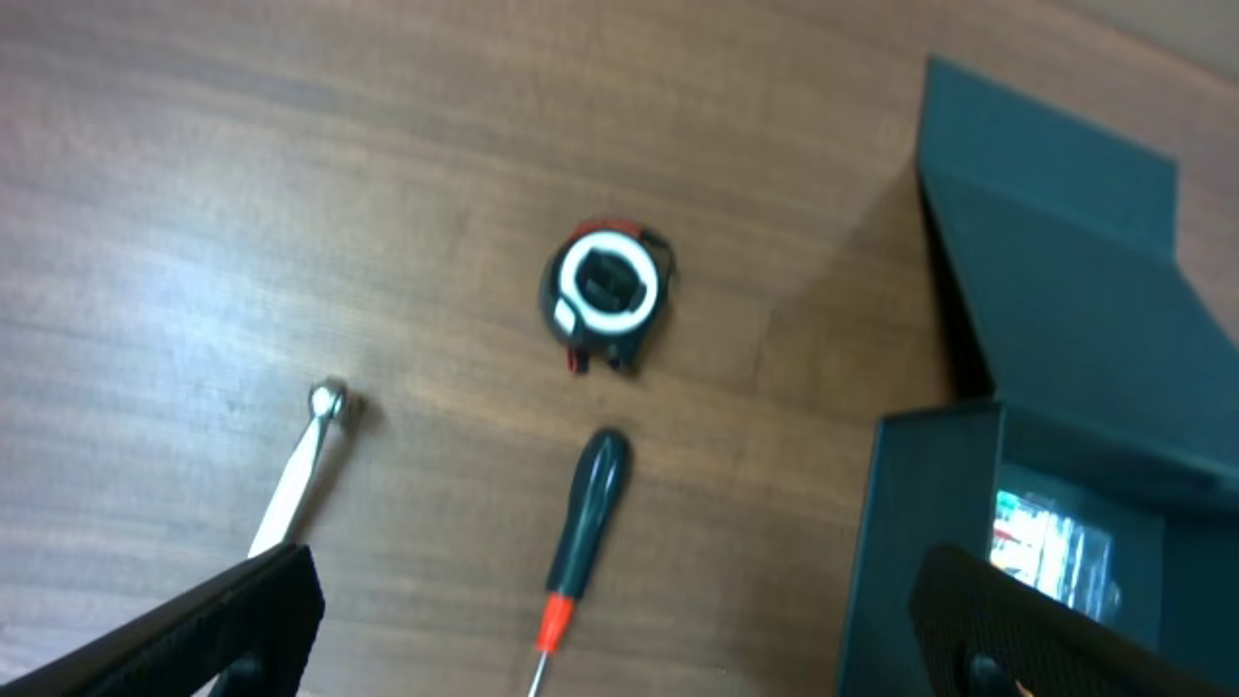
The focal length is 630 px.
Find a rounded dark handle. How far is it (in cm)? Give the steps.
Location: (604, 463)
Edge pixels: (561, 593), (615, 431)
Span in the image = √((615 − 561)² + (593 − 431)²) = 171 px
True span ≈ 7.3 cm
Depth = focal length × true span ÷ span in the image = 630 × 7.3 ÷ 171 = 26.9 cm
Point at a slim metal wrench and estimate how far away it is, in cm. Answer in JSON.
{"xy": [330, 393], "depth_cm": 24.7}
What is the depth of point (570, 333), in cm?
27.7
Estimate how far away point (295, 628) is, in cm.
8.9
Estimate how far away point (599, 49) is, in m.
0.34
